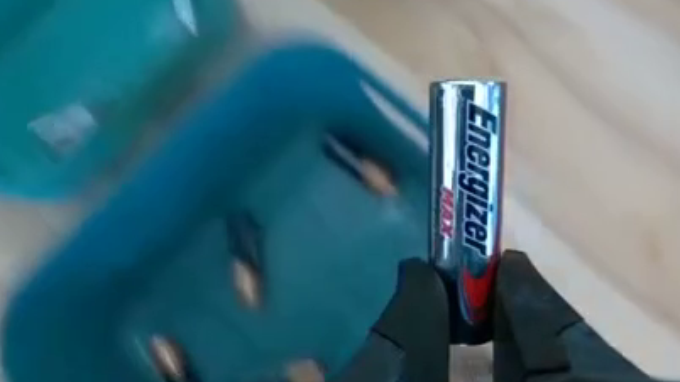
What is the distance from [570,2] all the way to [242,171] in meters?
0.219

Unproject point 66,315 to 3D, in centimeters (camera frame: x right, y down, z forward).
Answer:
(-13.4, 6.1, 28.1)

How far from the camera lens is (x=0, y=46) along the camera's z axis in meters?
0.384

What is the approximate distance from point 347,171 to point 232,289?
92mm

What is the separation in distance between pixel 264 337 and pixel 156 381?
6.3 cm

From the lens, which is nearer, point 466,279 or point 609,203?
point 466,279

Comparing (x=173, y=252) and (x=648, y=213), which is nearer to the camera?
(x=648, y=213)

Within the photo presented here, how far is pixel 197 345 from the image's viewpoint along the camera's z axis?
1.015ft

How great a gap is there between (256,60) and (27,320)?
0.158m

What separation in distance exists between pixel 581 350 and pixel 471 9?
0.303 metres

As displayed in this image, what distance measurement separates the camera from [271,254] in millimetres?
314

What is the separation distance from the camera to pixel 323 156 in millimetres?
322

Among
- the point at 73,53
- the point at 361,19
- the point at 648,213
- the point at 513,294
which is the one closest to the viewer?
the point at 513,294

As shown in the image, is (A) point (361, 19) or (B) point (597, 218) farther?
(A) point (361, 19)

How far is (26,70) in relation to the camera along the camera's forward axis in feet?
1.277

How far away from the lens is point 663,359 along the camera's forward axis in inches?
10.14

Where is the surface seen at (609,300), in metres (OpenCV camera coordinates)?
(0.139, 0.056, 0.271)

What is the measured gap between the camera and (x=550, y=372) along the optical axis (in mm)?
62

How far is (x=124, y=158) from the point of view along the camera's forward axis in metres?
0.351

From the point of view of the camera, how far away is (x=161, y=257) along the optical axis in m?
0.312

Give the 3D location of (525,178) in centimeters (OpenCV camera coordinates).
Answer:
(10.3, -0.7, 29.8)

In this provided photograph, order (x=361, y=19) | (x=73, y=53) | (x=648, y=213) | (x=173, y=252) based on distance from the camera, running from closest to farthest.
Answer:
(x=648, y=213), (x=173, y=252), (x=361, y=19), (x=73, y=53)

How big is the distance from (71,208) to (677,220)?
1.156 ft
